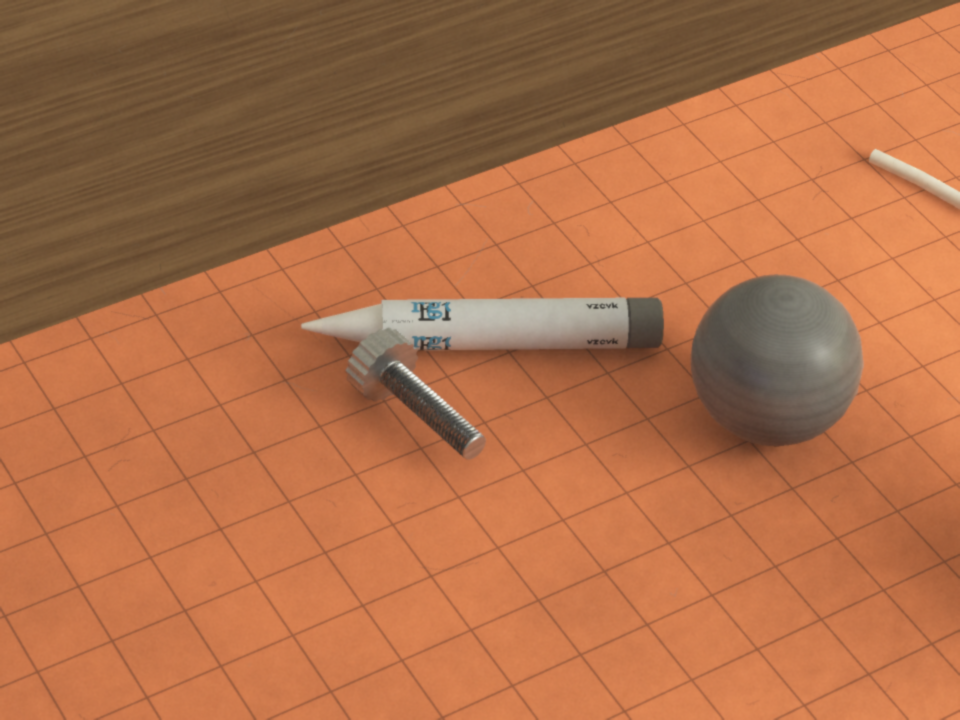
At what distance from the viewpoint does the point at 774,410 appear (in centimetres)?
79.6

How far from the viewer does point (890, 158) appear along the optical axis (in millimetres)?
931

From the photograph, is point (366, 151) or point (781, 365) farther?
point (366, 151)

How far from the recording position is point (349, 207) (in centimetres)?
185.2

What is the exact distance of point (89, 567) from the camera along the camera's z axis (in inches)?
30.71

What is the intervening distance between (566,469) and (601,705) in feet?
0.318

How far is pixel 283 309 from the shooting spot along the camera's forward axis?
86.7 centimetres

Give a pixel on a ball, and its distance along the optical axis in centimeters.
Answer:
(776, 360), 79.1 centimeters

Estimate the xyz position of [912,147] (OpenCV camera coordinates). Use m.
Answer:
(0.165, -0.081, 0.945)

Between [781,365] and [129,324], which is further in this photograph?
[129,324]

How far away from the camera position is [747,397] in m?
0.797

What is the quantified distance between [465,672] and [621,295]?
0.179m

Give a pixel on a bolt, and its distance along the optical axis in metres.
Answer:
(394, 375), 0.824 metres

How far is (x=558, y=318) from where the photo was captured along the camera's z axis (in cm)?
84.7

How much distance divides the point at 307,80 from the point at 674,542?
1.207 m

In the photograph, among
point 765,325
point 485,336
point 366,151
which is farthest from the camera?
point 366,151

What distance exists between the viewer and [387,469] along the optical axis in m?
0.815

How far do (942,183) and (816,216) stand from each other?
50mm

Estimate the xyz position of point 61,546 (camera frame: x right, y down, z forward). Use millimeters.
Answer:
(-133, 59, 786)
